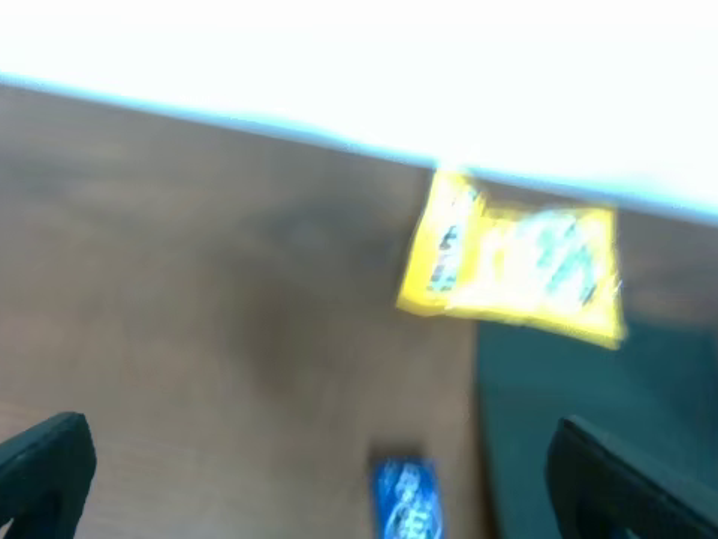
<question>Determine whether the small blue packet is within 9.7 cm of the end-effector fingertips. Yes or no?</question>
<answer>no</answer>
